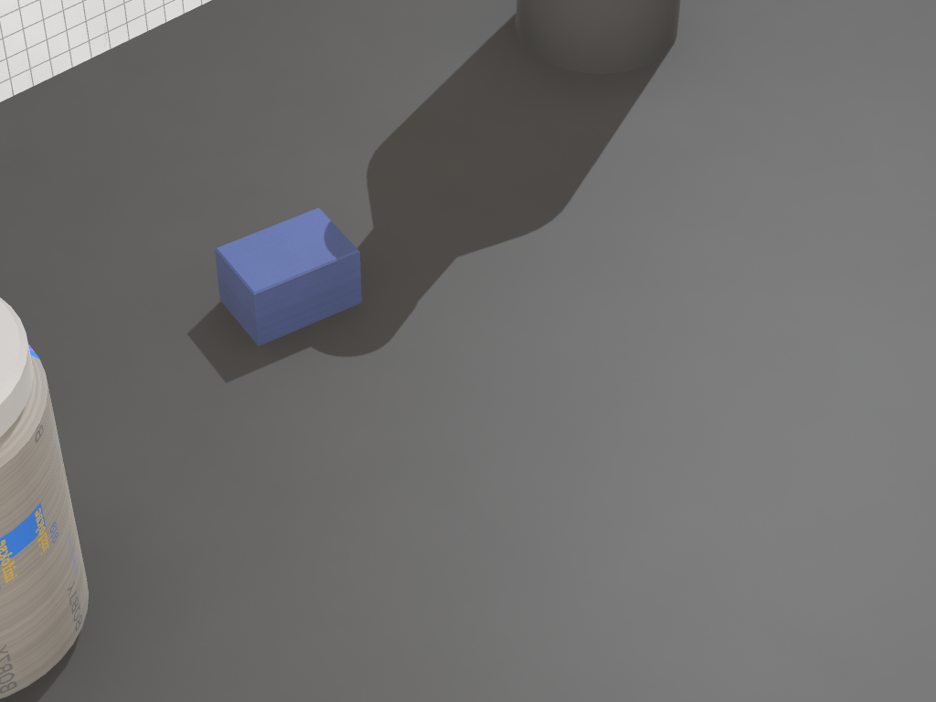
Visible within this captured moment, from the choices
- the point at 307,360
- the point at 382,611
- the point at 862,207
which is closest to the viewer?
the point at 382,611

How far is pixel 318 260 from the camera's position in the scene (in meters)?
0.74

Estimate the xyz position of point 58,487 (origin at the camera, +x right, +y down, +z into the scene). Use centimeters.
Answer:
(-12.7, 4.2, 59.8)

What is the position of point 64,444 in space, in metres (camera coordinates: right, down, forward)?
(-0.148, 0.034, 0.708)

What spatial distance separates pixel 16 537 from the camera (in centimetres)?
58.0

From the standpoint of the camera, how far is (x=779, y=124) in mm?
852

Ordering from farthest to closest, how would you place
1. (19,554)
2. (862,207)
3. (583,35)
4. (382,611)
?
(583,35) → (862,207) → (382,611) → (19,554)

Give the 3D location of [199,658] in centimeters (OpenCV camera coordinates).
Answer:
(-8.9, 10.2, 63.9)

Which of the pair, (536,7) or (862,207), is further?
(536,7)

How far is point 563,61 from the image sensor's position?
879 millimetres

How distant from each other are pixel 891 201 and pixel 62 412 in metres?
0.35

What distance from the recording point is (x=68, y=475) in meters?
0.70

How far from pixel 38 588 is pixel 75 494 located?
0.300 ft

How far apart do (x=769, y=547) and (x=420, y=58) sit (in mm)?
320

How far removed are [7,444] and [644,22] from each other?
16.13 inches

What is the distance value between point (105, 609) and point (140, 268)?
175mm

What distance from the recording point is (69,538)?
61.5 centimetres

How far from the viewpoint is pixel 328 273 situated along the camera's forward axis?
743mm

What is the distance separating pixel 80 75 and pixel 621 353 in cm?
29.6

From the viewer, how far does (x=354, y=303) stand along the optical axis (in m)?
0.76

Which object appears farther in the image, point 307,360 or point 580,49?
point 580,49

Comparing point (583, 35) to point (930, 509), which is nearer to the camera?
point (930, 509)

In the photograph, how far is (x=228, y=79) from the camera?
872mm
